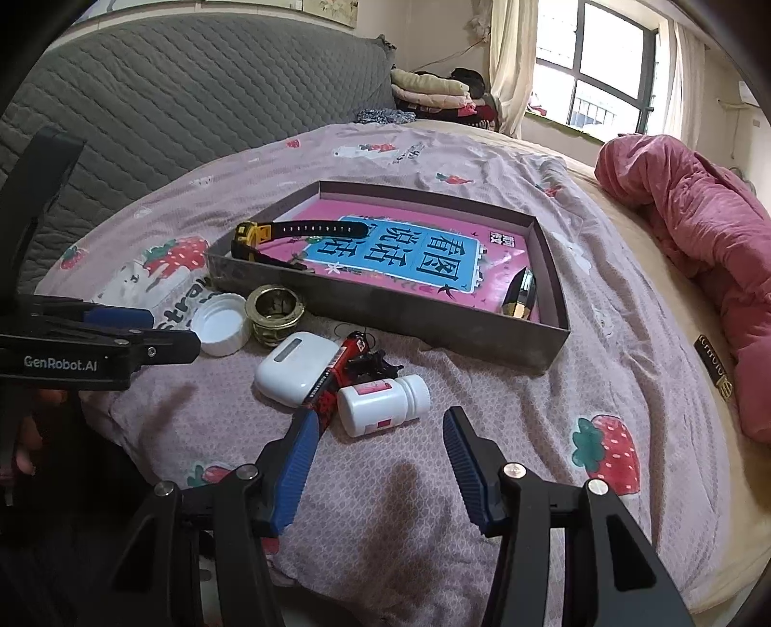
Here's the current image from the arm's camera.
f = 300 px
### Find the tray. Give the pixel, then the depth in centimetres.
(433, 320), 19.3 cm

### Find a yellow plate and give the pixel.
I'd need a view that shows the yellow plate, and this one doesn't.

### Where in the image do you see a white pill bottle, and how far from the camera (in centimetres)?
(382, 397), 15.0 cm

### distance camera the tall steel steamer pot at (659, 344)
No tall steel steamer pot in view, so I can't say.

